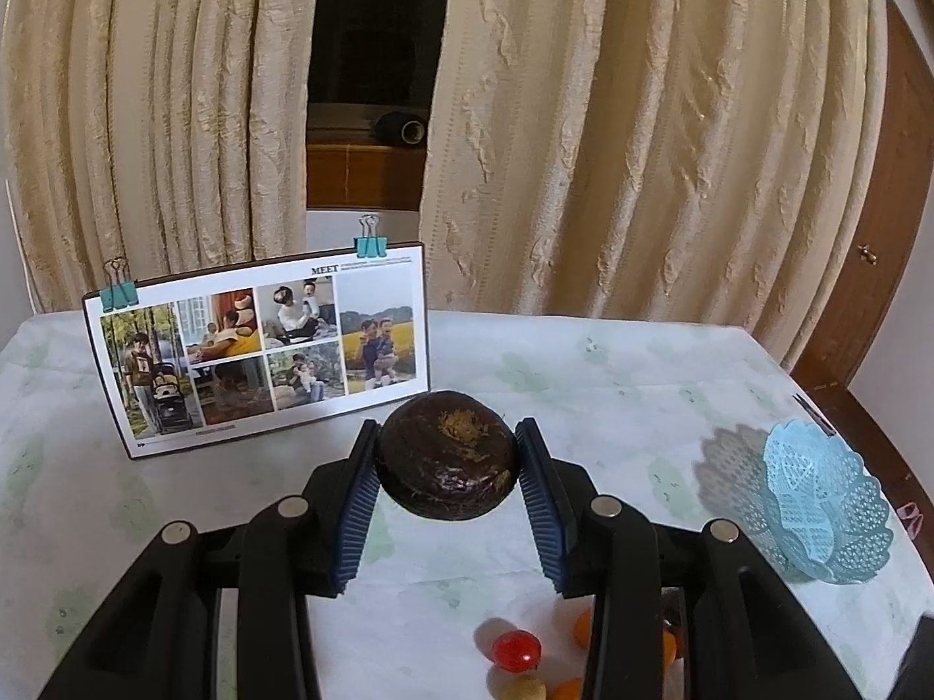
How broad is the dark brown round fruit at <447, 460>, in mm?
I'd put it at 39mm.

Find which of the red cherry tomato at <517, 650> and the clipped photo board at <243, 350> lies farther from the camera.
The clipped photo board is more distant.

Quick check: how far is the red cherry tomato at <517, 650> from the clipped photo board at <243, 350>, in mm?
Close to 290mm.

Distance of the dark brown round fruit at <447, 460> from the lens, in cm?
Somewhere near 10.1cm.

